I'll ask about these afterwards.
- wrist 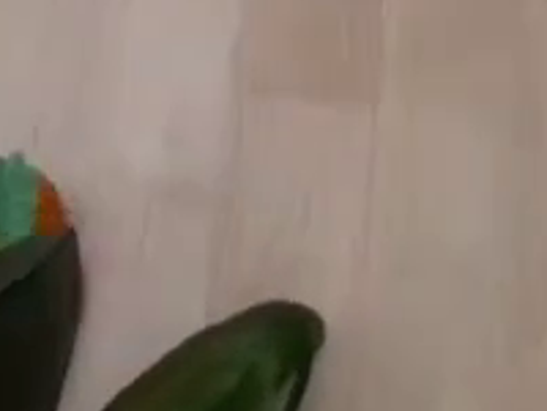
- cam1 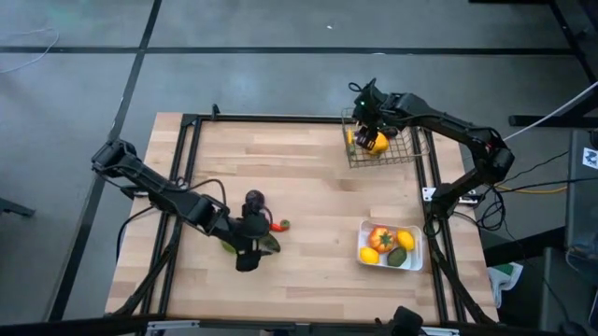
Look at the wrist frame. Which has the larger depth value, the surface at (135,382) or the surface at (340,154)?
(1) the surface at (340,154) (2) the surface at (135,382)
1
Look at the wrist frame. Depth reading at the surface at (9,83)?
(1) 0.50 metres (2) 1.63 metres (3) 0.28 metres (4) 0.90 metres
3
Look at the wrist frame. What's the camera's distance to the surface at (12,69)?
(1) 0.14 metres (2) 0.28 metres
2
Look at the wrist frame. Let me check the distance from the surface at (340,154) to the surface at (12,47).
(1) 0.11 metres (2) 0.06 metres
1
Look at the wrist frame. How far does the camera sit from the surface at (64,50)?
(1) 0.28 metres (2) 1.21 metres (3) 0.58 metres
1
